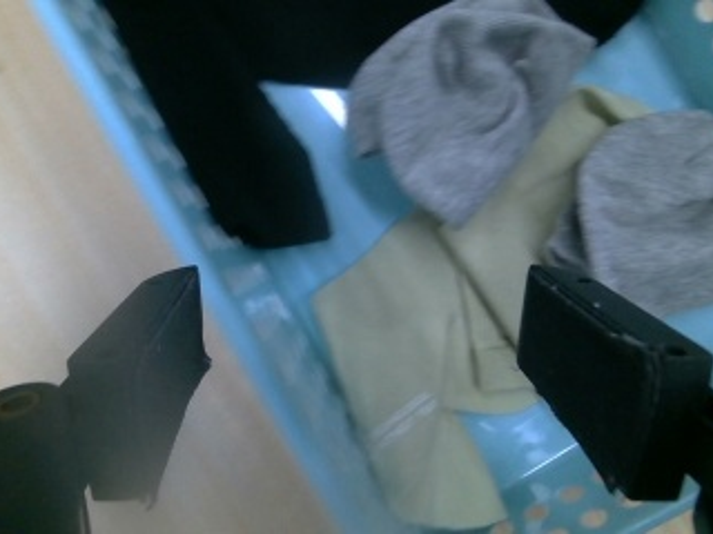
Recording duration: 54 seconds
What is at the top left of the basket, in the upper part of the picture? It is a piece of black cloth.
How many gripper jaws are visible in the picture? Two
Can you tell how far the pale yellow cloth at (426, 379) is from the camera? About 20.3 centimetres
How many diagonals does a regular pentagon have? Five diagonals
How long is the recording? The recording is 54 seconds long.
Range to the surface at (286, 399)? About 12.9 centimetres
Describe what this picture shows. A robot gripper is held over a blue basket containing black, grey and pale yellow-green cloth items, with a light wooden surface beside it.
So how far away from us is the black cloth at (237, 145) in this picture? About 17.2 centimetres
